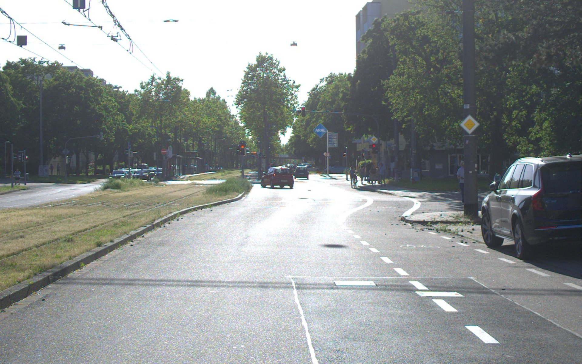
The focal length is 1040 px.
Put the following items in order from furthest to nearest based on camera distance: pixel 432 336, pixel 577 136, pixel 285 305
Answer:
pixel 577 136 → pixel 285 305 → pixel 432 336

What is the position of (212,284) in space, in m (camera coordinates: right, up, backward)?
(-0.99, -1.35, -13.27)

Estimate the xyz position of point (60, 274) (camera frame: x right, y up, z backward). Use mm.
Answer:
(-2955, -1237, -13442)

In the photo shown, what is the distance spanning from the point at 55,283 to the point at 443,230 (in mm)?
15031

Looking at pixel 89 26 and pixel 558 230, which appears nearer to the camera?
pixel 558 230

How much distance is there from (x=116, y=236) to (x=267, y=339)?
456 inches

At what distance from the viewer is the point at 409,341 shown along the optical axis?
9.01 metres

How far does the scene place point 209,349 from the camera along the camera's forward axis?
8.59 meters

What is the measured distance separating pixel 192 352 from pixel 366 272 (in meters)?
6.99

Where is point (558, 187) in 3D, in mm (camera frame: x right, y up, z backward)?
(4336, -145, -16701)

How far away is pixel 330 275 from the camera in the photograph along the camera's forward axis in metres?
14.6

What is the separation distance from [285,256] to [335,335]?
8603mm

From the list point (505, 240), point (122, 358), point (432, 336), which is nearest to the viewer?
point (122, 358)

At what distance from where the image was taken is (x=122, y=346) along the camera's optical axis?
8.63 m

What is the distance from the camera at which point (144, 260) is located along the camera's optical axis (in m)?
16.7

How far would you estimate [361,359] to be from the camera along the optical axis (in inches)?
322

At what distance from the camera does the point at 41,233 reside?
2090 cm

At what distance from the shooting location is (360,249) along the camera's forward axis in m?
19.4

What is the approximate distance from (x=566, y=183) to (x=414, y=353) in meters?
9.30

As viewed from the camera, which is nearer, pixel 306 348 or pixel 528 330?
pixel 306 348

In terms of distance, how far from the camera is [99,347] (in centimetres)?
861

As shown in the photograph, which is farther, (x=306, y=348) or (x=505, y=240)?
(x=505, y=240)

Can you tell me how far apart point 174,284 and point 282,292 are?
152 cm
